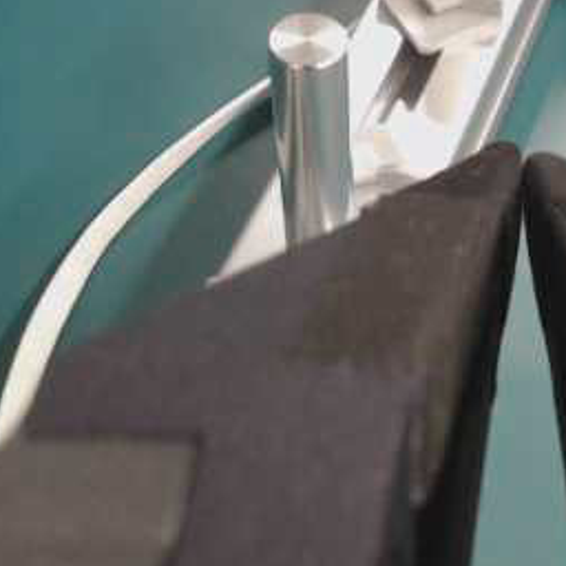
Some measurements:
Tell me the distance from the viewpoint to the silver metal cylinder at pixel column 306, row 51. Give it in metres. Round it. Maybe 0.21 m.
